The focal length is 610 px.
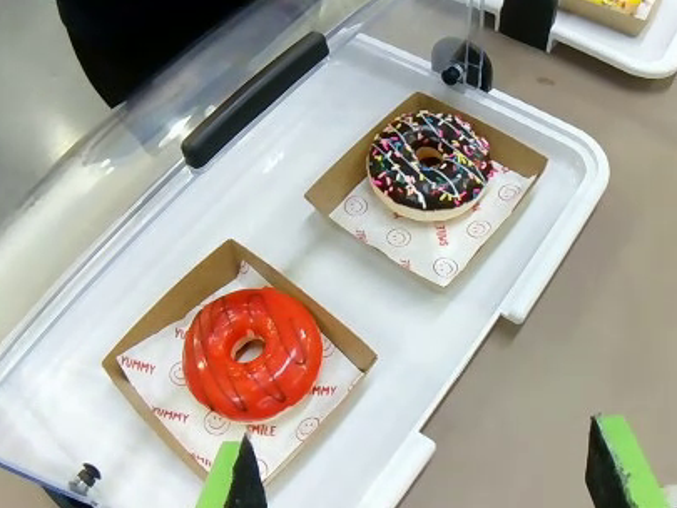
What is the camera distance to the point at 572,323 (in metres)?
0.408

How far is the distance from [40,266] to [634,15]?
0.562 metres

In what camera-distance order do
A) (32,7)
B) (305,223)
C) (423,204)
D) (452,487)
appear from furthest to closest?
(32,7) → (305,223) → (423,204) → (452,487)

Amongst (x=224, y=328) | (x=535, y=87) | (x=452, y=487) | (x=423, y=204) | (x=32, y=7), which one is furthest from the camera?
(x=32, y=7)

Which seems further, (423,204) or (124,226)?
(423,204)

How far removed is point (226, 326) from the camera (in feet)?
1.283

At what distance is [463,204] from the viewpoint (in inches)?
17.09

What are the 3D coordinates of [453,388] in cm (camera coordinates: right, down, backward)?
(7.6, 9.0, -39.4)

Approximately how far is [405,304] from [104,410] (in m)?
0.228

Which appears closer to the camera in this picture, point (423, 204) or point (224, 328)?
point (224, 328)

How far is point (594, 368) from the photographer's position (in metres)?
0.389

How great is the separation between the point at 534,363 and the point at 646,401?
0.085 m

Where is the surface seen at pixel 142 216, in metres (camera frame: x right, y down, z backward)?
(-0.089, -0.017, -0.267)

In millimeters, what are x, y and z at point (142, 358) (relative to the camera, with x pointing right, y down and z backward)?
(-139, 73, -410)

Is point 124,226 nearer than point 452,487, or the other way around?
point 124,226

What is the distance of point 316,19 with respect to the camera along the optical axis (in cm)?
31.7

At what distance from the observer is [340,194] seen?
464mm

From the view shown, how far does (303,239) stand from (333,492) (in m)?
0.190

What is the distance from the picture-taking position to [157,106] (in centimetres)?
29.5

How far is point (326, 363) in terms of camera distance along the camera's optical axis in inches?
15.46

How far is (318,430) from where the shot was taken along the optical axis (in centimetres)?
36.9

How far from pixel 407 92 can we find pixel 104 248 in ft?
1.138

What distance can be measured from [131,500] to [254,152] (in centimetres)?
29.6
